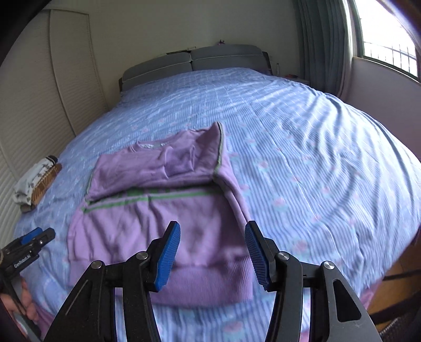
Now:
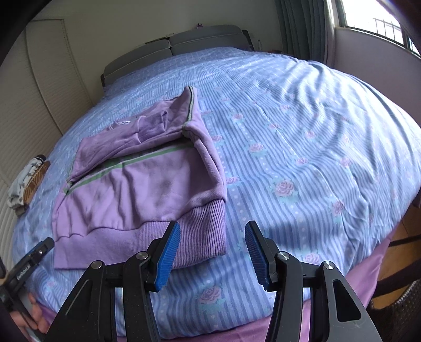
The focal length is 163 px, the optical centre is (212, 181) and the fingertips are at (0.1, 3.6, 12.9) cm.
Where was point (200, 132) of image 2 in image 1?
[231, 183]
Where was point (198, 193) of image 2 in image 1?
[229, 246]
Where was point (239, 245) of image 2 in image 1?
[260, 290]
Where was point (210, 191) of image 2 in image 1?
[242, 248]
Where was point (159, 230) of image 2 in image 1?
[192, 275]
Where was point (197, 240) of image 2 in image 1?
[229, 287]
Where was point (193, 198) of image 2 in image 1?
[226, 252]
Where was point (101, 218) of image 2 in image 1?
[130, 253]
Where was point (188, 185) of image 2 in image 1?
[219, 236]
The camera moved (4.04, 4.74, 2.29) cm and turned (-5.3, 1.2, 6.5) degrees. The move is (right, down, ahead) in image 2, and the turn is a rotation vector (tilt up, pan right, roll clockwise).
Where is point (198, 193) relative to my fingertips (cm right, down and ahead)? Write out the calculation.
In image 1: (229, 246)
Lens distortion: too large to triangulate
Depth by eye ≈ 16.9 cm
Right of the camera = (x - centre x) × depth / focal length = (198 - 212) × 16.9 / 163 = -1.5 cm
Down from the camera = (y - centre y) × depth / focal length = (193 - 181) × 16.9 / 163 = 1.2 cm
Offset = (right, down, depth) - fingertips = (-1.5, 1.2, 16.9) - (0.1, 3.6, 12.9) = (-1.6, -2.4, 4.0) cm
Is that point where the fingertips would close? no
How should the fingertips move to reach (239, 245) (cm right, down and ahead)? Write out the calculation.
In image 1: (260, 290)
Lens distortion: too large to triangulate
Depth by eye ≈ 13.9 cm
Right of the camera ≈ 2.5 cm
Down from the camera ≈ 5.8 cm
Offset = (right, down, depth) - fingertips = (2.5, 5.8, 13.9) - (0.1, 3.6, 12.9) = (2.4, 2.2, 1.0) cm
Is that point where the fingertips would close? no
